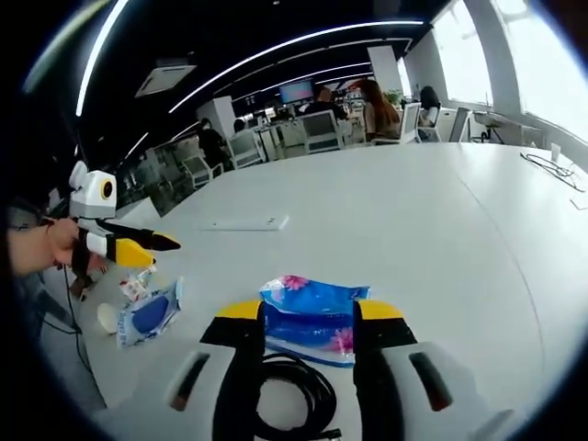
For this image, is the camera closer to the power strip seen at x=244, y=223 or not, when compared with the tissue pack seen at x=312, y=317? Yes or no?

No

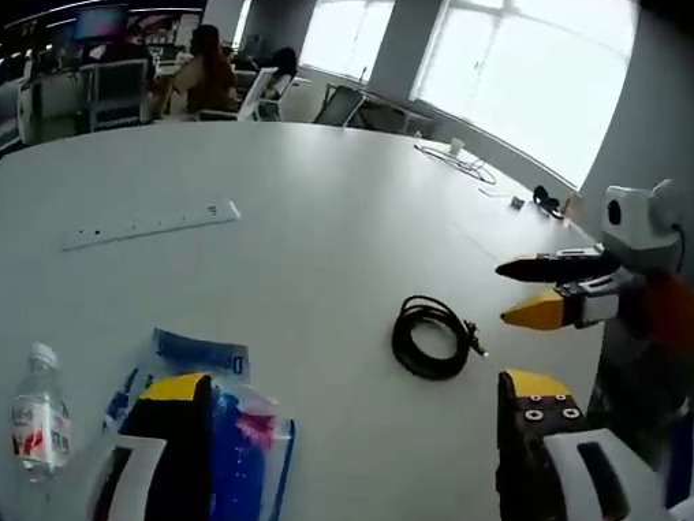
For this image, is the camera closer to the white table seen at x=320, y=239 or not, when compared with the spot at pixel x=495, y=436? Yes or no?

No

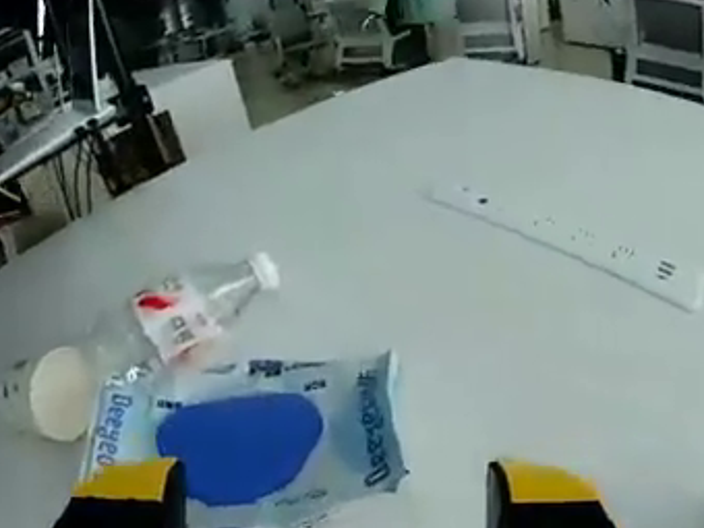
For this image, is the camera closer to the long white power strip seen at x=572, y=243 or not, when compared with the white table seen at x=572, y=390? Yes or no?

No

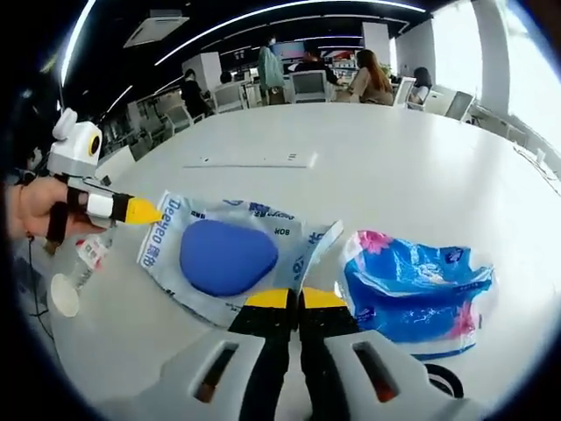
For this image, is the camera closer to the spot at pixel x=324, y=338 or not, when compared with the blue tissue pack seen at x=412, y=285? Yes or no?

Yes

